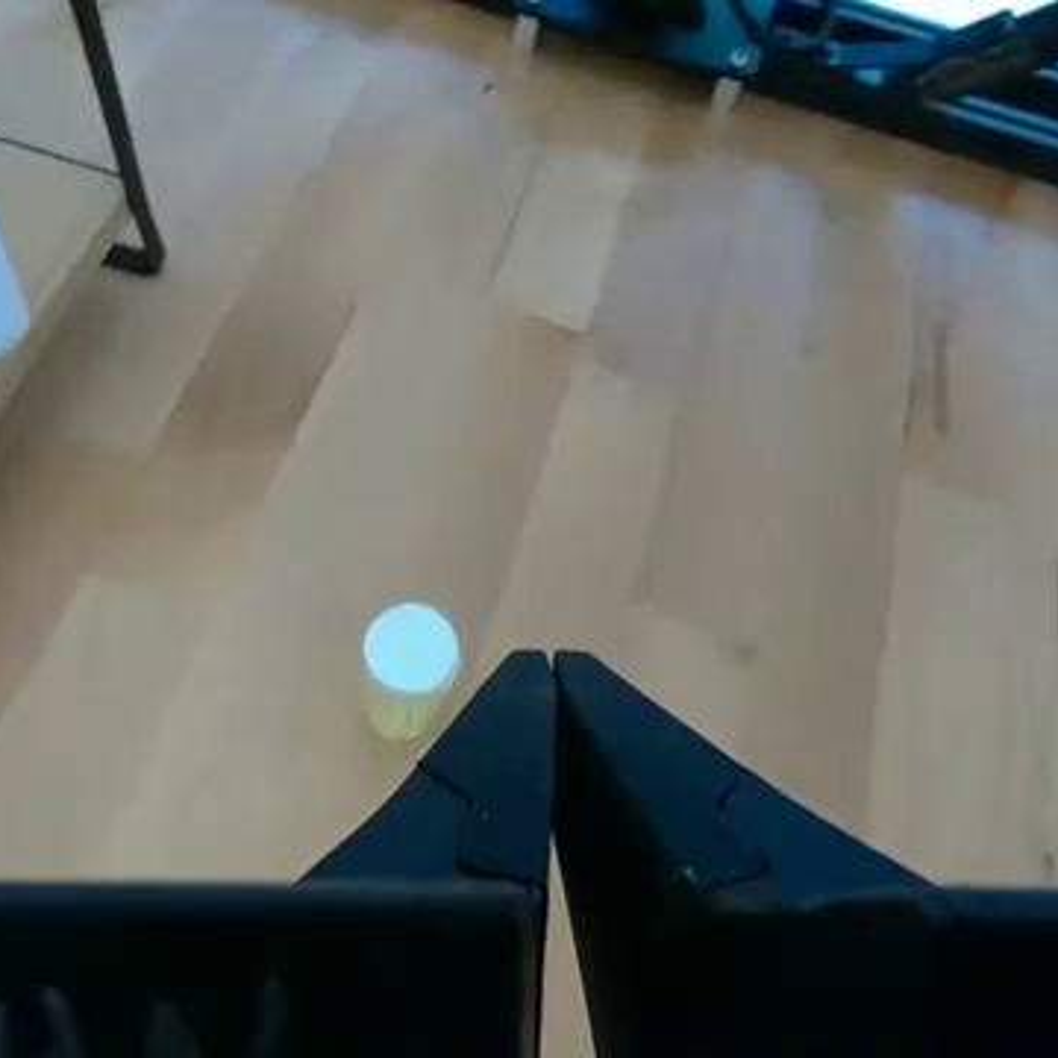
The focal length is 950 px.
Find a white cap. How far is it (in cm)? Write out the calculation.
Location: (409, 645)
Opposite edges: (412, 603), (412, 695)
Span in pixels = 695 - 603 = 92 px
Actual span: about 2.6 cm
Distance = focal length * actual span / span in pixels = 950 * 2.6 / 92 = 26.8 cm
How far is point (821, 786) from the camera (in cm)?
32.5
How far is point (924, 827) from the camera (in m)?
0.32
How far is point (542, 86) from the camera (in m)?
0.47
